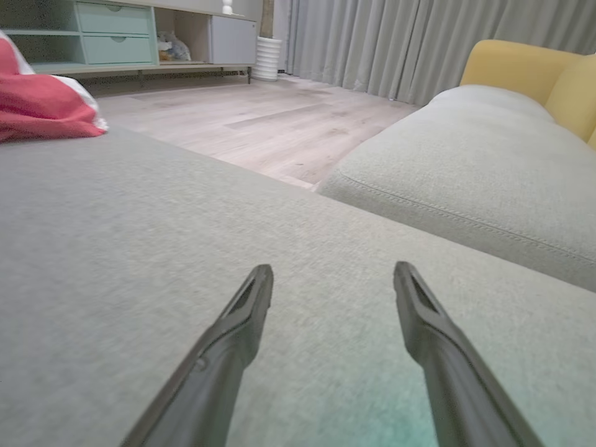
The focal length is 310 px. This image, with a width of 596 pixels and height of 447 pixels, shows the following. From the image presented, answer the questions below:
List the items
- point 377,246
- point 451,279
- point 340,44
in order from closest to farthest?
point 451,279
point 377,246
point 340,44

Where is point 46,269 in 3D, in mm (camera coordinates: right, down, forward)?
(-117, 22, 150)

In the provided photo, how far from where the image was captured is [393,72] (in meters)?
3.31

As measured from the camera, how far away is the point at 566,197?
1.246 ft

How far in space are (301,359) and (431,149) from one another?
1.499 ft

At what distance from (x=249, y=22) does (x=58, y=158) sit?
2893mm

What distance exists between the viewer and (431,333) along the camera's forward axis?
0.07 meters

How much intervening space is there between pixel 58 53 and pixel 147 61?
46.0cm

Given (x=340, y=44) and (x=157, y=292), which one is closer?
(x=157, y=292)

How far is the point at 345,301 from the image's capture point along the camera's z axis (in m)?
0.15

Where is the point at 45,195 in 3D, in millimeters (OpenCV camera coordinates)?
(-163, -17, 211)

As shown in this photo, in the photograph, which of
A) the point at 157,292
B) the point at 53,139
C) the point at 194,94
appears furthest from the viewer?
the point at 194,94

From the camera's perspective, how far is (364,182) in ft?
1.38

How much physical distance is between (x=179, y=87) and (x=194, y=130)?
103.7cm

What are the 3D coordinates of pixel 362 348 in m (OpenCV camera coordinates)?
(0.027, 0.052, 0.122)

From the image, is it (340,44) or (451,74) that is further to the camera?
(340,44)

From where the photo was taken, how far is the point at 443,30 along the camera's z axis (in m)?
2.94

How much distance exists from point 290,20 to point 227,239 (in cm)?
418.8

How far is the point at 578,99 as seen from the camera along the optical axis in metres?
1.29

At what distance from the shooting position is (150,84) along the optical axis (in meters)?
2.39

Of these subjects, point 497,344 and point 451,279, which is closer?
point 497,344

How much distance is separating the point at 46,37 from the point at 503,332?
2528 millimetres

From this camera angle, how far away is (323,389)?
106mm
